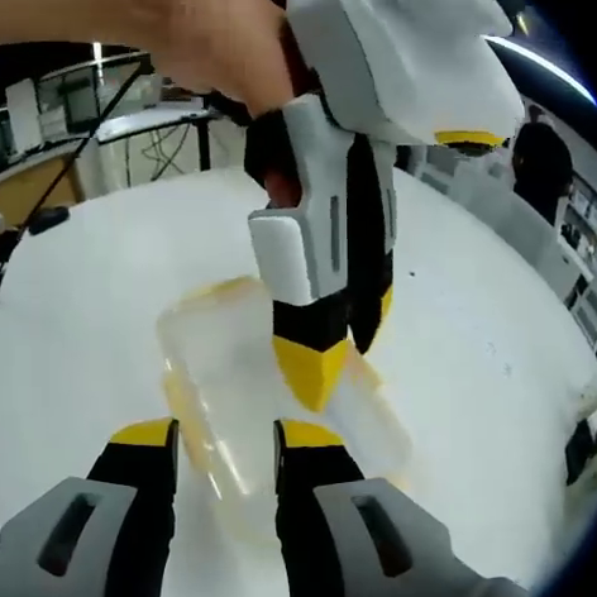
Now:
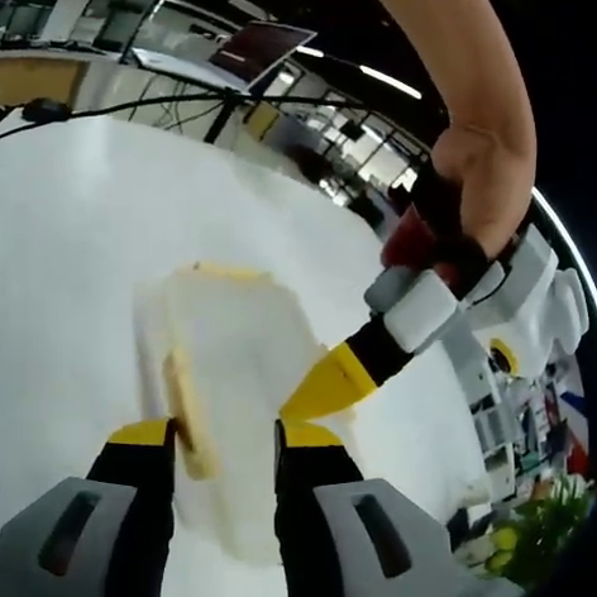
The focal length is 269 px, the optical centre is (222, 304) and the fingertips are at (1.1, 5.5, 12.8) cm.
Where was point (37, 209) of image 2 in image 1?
[63, 304]
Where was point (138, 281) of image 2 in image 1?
[148, 327]
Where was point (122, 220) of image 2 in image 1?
[129, 284]
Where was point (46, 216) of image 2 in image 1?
[71, 307]
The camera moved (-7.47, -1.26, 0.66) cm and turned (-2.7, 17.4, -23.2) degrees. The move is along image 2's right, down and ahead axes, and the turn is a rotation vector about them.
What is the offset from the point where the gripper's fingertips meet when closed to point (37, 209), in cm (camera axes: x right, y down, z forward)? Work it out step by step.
Match in image 1: (63, 304)
Lens distortion: too large to triangulate
Depth ~ 21.0 cm
Right of the camera ~ -18.6 cm
Down from the camera ~ -9.5 cm
From the fingertips = (right, down, depth) - fingertips = (-18.6, -9.5, 21.0) - (1.1, 5.5, 12.8) = (-19.7, -15.0, 8.2) cm
Between the fingers? no
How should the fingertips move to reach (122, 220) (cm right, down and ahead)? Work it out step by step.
Match in image 1: (129, 284)
Lens distortion: small
With the camera's turn undone = (129, 284) rotated by (2.7, -17.4, 23.2) degrees = (47, 208)
Disparity in x = 47 - 122 = -75 px
Pixels from centre = 47 - 222 = -175 px
Depth = (focal length * move right - pixels from centre * move ahead) / disparity = (269 * (-7.47) - (-175) * 0.66) / (-75) = (-2009.43 - (-115.5)) / (-75) = -1893.93 / (-75) = 25.3 cm
Right of the camera ~ -10.3 cm
Down from the camera ~ -8.5 cm
From the fingertips = (right, down, depth) - fingertips = (-10.3, -8.5, 25.3) - (1.1, 5.5, 12.8) = (-11.4, -14.0, 12.5) cm
Between the fingers? no
